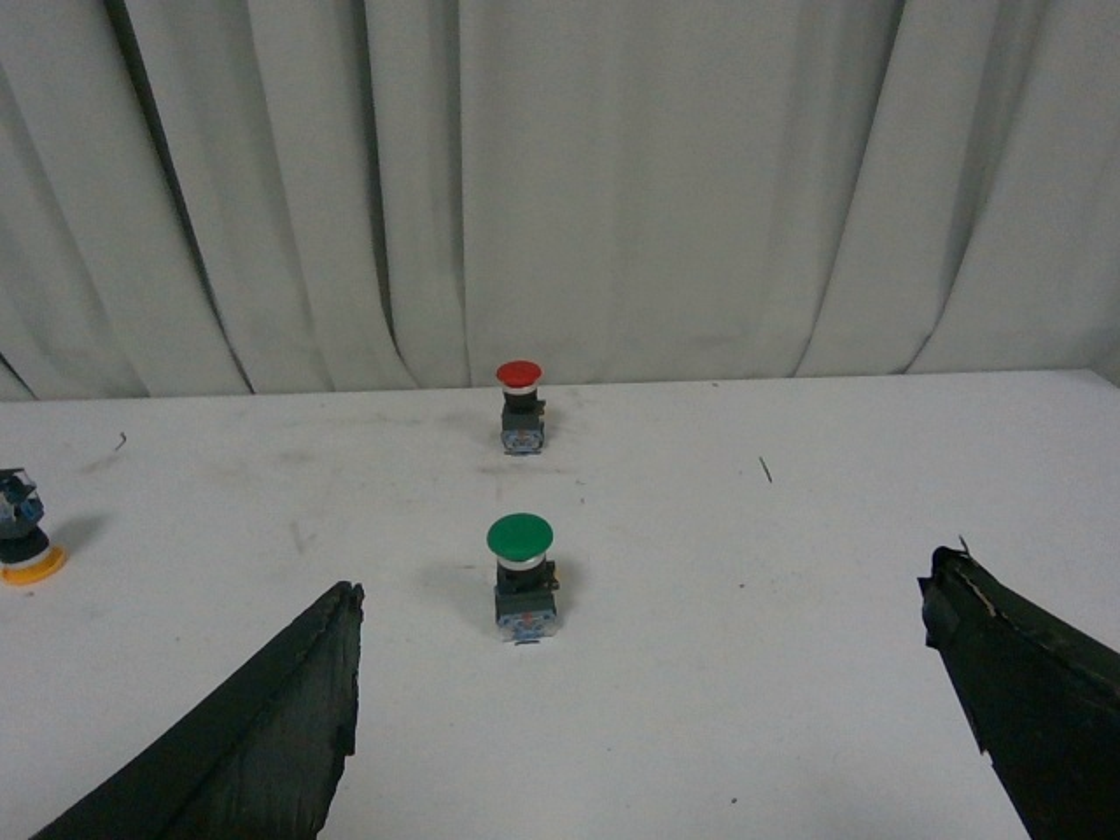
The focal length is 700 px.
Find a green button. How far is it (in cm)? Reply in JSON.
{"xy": [518, 538], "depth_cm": 39.3}
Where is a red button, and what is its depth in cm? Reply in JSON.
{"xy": [518, 375], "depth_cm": 57.6}
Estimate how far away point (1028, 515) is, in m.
0.518
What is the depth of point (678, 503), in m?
0.543
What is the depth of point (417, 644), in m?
0.428
